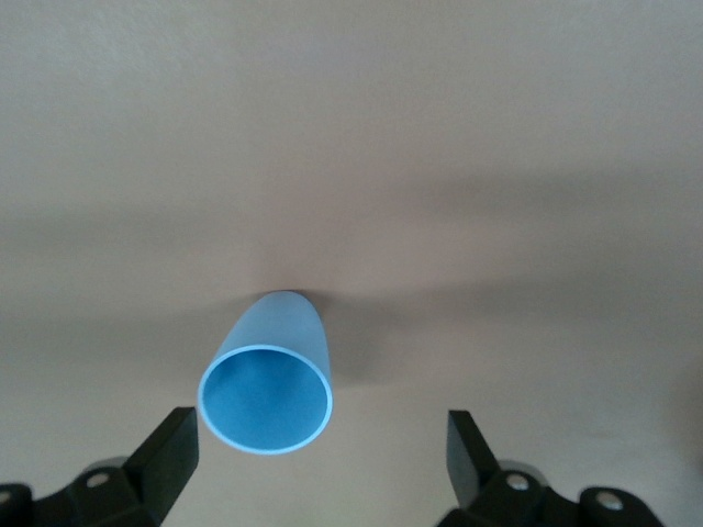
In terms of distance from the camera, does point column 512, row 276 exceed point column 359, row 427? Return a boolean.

False

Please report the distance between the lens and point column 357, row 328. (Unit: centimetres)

35.2cm.

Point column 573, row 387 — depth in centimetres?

37.3cm.

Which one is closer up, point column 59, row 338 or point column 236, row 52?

Point column 236, row 52.

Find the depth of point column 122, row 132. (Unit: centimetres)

29.6cm.

